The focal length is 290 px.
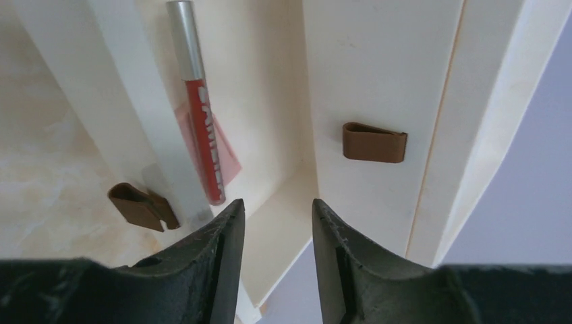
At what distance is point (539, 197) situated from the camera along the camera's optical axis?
1.159ft

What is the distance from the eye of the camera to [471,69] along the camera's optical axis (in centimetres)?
12.3

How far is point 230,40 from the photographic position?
0.666 ft

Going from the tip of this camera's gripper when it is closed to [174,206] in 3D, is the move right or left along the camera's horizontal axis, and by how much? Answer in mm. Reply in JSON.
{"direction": "left", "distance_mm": 47}

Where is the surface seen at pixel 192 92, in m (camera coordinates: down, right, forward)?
(-0.043, -0.056, 0.173)

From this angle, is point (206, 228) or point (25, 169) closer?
point (206, 228)

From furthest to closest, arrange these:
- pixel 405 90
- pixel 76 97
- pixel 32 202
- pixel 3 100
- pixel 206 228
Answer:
1. pixel 32 202
2. pixel 3 100
3. pixel 405 90
4. pixel 76 97
5. pixel 206 228

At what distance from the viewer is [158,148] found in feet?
0.366

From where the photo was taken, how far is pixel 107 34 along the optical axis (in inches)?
3.38

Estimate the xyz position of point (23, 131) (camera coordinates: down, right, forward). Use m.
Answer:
(-0.022, -0.176, 0.194)

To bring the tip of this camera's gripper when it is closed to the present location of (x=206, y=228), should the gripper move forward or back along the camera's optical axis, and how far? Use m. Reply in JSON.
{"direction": "back", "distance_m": 0.048}

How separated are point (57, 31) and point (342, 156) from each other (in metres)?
0.161

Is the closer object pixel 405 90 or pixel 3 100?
pixel 405 90

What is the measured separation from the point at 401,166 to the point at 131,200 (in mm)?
152

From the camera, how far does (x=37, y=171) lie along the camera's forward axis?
0.678ft

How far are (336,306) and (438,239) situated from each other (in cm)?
14.9

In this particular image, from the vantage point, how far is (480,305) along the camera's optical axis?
3.1 centimetres

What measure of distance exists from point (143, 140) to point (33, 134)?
0.149 meters

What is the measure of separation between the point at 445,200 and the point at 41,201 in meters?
0.280

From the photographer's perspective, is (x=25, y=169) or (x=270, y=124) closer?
(x=25, y=169)

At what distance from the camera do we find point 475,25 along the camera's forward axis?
0.113 metres

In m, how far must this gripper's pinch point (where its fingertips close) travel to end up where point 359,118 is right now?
0.072

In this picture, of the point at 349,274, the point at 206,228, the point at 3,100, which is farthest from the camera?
the point at 3,100

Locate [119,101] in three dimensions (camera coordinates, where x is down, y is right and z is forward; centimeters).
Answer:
(-2.2, -6.0, 10.3)

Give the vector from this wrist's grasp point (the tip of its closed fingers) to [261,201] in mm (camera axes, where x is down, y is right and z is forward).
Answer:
(18, -21, 147)

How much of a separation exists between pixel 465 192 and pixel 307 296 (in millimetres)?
439

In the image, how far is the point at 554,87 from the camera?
1.118 feet
